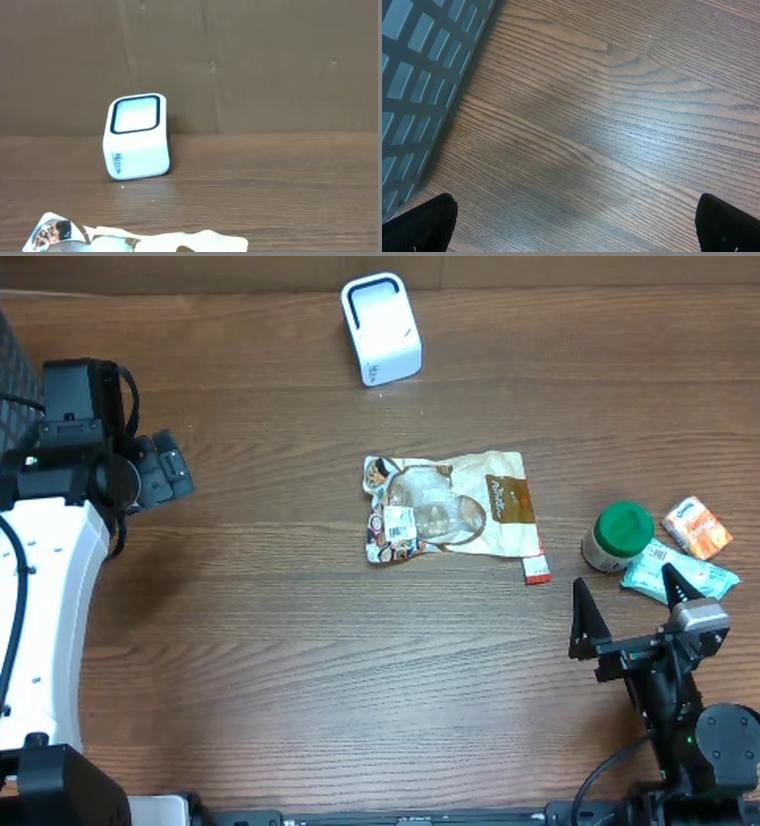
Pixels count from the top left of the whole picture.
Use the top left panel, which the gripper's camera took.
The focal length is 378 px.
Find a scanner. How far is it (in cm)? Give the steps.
Pixel: (140, 137)
Edges: (103, 139), (169, 135)
Apparent size = sqrt((169 - 103)**2 + (139 - 135)**2) = 66 px
True size ~ 9.1 cm
Distance = focal length * true size / apparent size = 378 * 9.1 / 66 = 52.1 cm
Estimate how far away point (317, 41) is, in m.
0.557
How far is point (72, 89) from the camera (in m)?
0.691
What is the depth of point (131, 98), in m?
0.585
